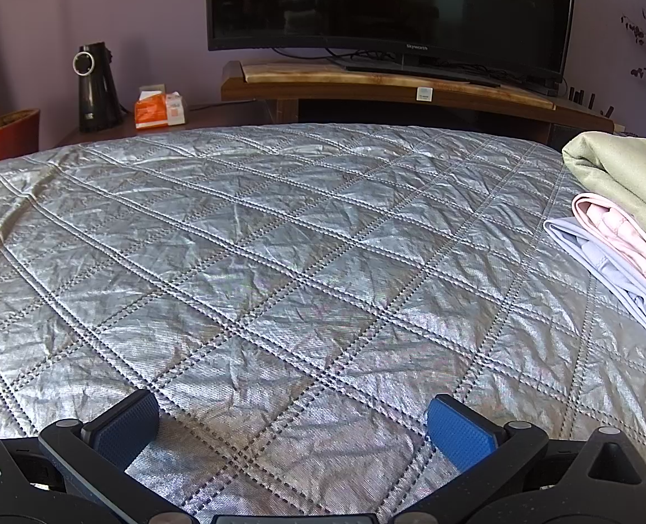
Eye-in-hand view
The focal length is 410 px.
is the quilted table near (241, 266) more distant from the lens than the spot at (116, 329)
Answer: Yep
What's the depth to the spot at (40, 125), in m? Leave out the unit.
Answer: 1.101
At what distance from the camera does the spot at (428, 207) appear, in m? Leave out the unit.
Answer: 0.308
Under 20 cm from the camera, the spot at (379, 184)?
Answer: Nope
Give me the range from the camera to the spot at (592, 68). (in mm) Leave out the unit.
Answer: 1304
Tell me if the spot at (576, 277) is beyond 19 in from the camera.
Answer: Nope
